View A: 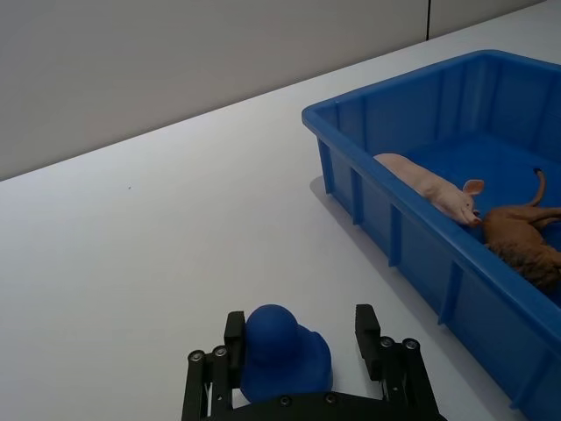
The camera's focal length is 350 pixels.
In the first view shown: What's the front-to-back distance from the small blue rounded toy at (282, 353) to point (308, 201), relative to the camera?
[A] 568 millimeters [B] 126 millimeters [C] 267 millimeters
B

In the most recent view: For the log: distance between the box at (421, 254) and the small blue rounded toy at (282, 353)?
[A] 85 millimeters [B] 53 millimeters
A

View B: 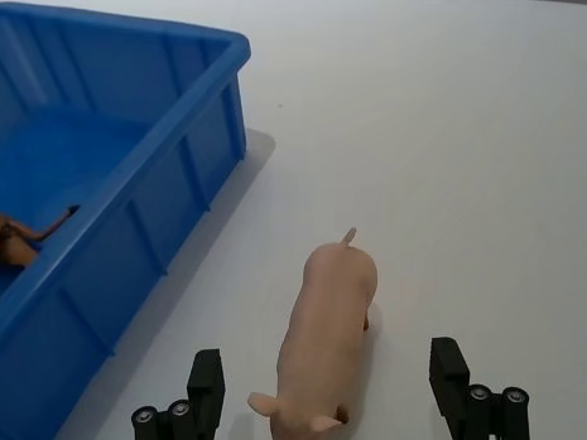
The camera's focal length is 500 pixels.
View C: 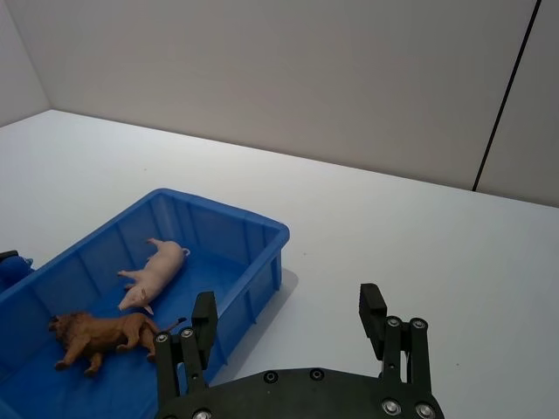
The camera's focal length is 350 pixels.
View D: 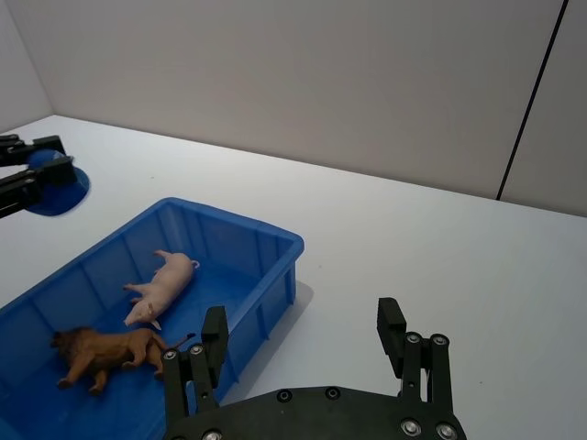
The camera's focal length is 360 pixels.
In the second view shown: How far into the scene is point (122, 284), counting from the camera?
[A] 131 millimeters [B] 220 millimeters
B

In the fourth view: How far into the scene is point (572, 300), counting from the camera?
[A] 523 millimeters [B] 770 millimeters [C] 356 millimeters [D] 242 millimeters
C

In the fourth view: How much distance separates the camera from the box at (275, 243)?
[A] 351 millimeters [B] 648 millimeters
A

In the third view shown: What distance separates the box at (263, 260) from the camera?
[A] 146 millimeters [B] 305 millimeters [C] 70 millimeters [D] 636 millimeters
B

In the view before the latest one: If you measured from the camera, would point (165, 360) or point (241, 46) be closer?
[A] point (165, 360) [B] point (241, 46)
A

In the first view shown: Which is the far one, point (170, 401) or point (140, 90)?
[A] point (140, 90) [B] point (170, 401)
A

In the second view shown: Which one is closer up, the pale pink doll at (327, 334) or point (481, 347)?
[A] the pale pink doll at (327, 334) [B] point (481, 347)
A

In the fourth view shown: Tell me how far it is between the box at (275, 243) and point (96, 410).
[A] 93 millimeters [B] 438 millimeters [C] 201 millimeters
C

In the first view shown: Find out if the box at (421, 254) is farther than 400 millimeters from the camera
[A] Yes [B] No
B

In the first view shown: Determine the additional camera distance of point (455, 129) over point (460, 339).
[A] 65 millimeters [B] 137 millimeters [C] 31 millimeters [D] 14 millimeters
B

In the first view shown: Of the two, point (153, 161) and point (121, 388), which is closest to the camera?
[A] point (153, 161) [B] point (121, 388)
B

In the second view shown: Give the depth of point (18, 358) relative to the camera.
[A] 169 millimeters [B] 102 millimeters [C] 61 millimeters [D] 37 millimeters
A

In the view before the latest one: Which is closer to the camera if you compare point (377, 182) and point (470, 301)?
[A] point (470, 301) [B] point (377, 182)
A

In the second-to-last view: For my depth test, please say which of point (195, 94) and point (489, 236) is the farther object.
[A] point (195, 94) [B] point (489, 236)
A

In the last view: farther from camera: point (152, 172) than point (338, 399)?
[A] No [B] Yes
B

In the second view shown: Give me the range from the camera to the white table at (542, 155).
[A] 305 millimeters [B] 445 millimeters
A

